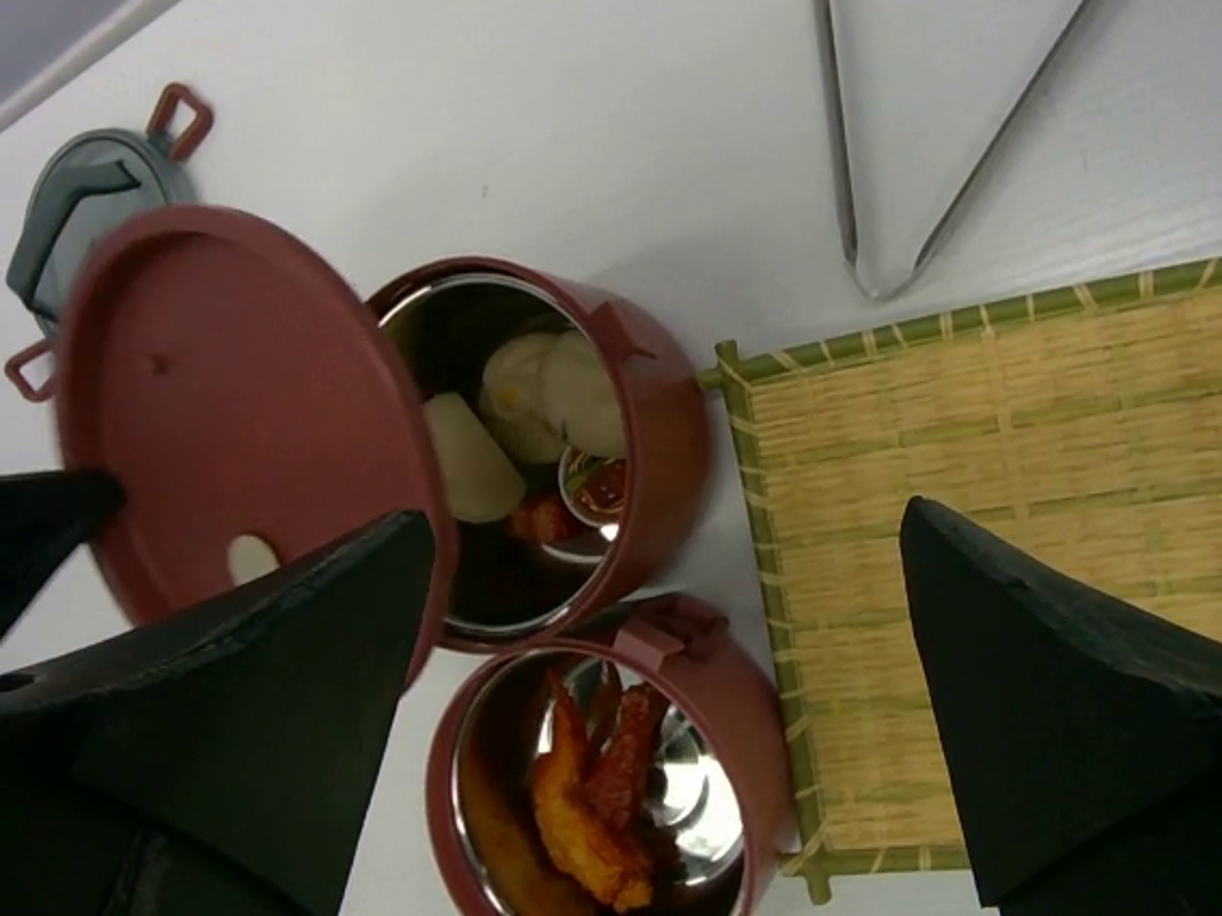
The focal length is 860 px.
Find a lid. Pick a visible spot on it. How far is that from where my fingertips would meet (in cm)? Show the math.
Where the fingertips would meet: pixel (663, 523), depth ≈ 14.9 cm
Lid: pixel (113, 175), depth ≈ 47.6 cm
Ahead = object depth - fingertip depth = 47.6 - 14.9 = 32.7 cm
Right of the fingertips ≈ -32.3 cm
Down from the fingertips ≈ -15.3 cm
Distance = √(ahead² + right² + down²) = √(32.7² + (-32.3)² + (-15.3)²) = 48.4 cm
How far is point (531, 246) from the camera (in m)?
0.405
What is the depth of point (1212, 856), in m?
0.063
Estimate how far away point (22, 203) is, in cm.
55.2
